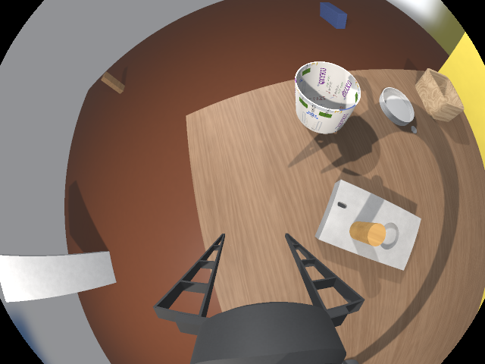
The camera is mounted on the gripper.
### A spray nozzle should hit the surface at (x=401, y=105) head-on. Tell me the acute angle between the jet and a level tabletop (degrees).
89°

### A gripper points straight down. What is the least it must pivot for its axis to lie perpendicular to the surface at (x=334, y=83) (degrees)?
88°

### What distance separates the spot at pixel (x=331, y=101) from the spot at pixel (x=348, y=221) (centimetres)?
24.8 centimeters

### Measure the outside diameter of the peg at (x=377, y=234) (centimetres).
3.0 centimeters

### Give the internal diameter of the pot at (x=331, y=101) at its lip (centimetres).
11.3 centimeters

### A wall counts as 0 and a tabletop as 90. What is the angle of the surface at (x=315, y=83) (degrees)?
3°

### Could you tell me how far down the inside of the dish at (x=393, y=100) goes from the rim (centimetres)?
1.6 centimeters

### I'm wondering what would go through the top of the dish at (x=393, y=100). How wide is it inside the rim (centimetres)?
9.5 centimeters

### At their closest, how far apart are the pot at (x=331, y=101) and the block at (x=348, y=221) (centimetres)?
9.7 centimeters

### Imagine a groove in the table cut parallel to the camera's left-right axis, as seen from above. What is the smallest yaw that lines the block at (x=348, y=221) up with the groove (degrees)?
24°

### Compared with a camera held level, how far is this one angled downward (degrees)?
72°

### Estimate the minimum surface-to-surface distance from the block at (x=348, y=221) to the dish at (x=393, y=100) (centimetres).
19.2 centimeters

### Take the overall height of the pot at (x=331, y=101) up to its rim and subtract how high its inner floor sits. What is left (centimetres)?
8.4 centimeters

